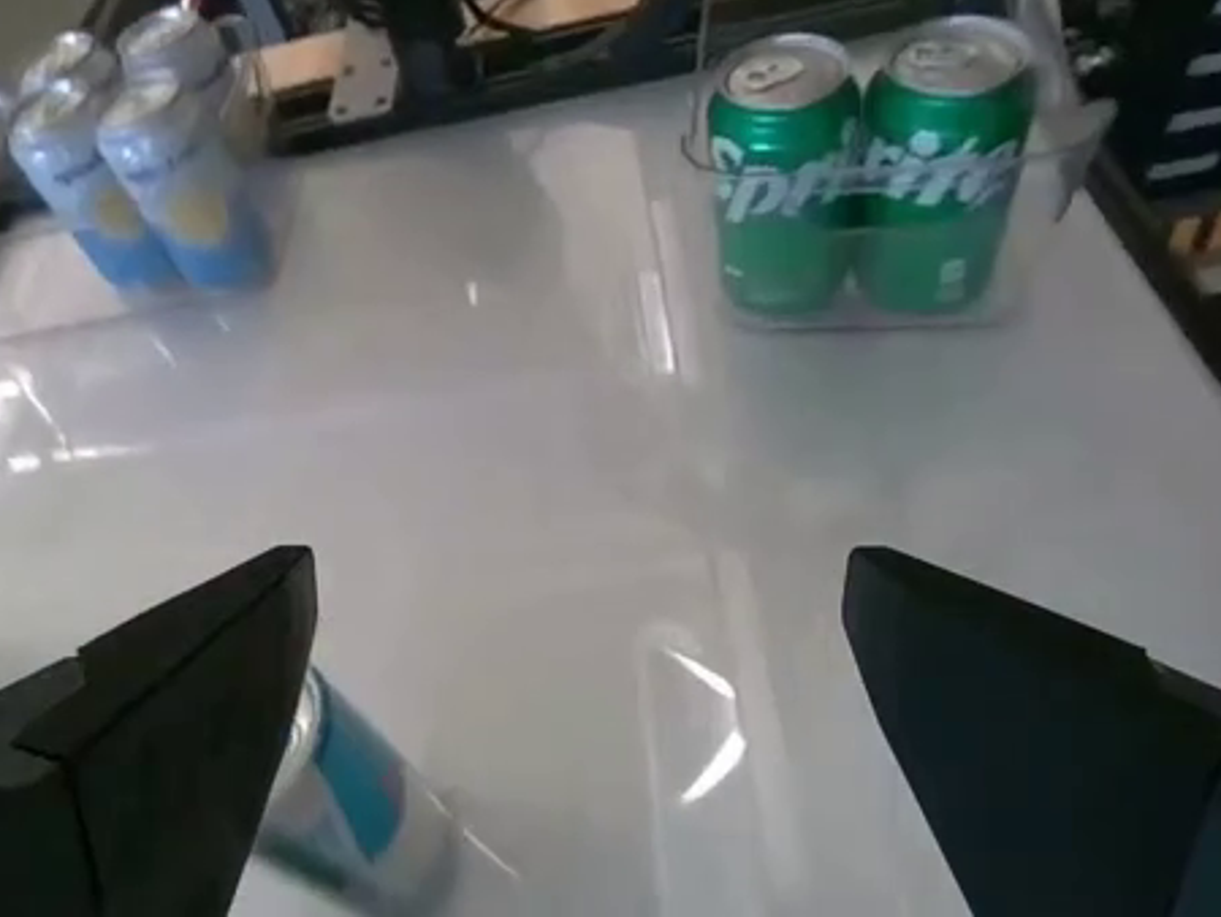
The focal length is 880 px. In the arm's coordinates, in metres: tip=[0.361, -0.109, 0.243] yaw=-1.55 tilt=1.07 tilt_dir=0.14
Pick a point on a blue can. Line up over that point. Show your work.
Blue can: pixel (364, 788)
Spot straight below the gripper: below the image
Error right in the image ≈ -0.090 m
Error up in the image ≈ 0.032 m
Image right, in the arm's axes = (cos(yaw), sin(yaw)) = (cos(-1.55), sin(-1.55)) = (0.021, -1.000)
Image up, in the arm's axes = (-sin(yaw), cos(yaw)) = (1.000, 0.021)
Move = error right · image right + error up · image up = -0.090 · (0.021, -1.000) + 0.032 · (1.000, 0.021) = (0.030, 0.091) m
Target = tip + move = (0.361, -0.109) + (0.030, 0.091) = (0.391, -0.018) m
Distance to move = √(0.030² + 0.091²) = 0.096 m
Already lined up (within 0.02 m)? 0.096 ≥ 0.02, so no
